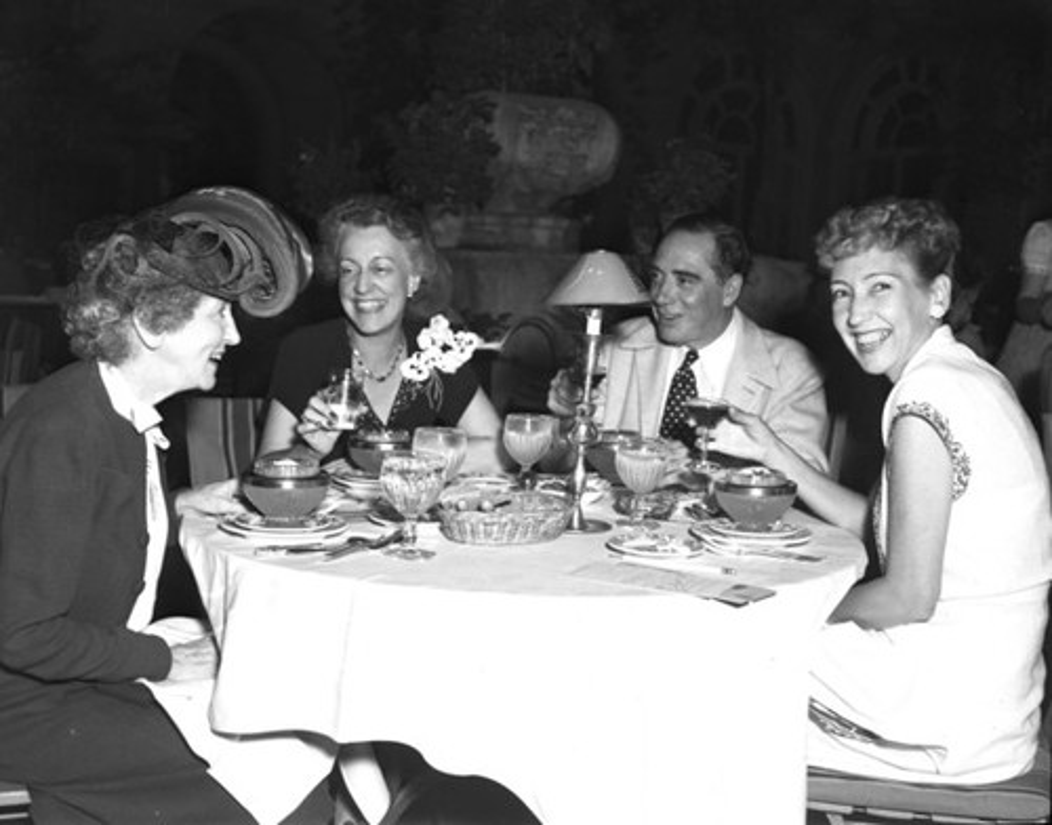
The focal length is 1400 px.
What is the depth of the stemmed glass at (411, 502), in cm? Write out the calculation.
Edges: (410, 452), (410, 560)
Real size: about 19.5 cm
Size in pixels = 560 - 452 = 108 px
Distance from the camera = focal length * real size / size in pixels = 1400 * 19.5 / 108 = 252.8 cm
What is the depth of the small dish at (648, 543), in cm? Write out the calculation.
Edges: (605, 546), (701, 546)
Real size: about 17.5 cm
Size in pixels = 701 - 605 = 96 px
Distance from the camera = focal length * real size / size in pixels = 1400 * 17.5 / 96 = 255.2 cm
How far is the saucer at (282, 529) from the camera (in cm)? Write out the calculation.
Edges: (218, 527), (346, 529)
Real size: about 23.7 cm
Size in pixels = sqrt((346 - 218)^2 + (529 - 527)^2) = 128 px
Distance from the camera = focal length * real size / size in pixels = 1400 * 23.7 / 128 = 259.2 cm
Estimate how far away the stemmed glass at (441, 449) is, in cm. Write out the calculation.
Edges: (411, 446), (467, 446)
Real size: about 11.5 cm
Size in pixels = 467 - 411 = 56 px
Distance from the camera = focal length * real size / size in pixels = 1400 * 11.5 / 56 = 287.5 cm
